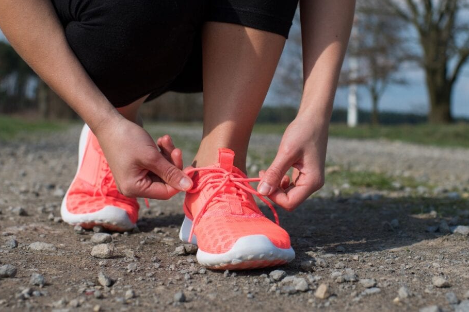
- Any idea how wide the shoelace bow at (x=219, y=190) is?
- ~98 millimetres.
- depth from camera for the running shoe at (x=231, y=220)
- ~832 millimetres.
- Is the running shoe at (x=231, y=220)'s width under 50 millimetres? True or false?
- False.
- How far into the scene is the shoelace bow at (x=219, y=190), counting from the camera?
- ~863 millimetres.
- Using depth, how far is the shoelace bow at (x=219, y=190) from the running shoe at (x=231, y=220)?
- ~45 millimetres.
